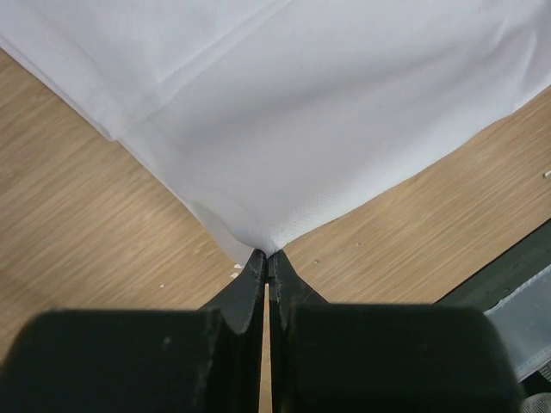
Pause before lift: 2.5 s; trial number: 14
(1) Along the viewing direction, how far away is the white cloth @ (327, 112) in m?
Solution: That's 0.227 m.
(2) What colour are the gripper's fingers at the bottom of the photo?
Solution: The gripper's fingers are black.
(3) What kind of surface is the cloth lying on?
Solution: The cloth is lying on a wooden surface.
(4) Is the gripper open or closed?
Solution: The gripper is closed, with its fingertips together.
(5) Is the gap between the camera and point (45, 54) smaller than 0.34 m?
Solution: Yes
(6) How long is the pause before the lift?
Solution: 2.5 s
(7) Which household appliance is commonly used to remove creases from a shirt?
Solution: An iron
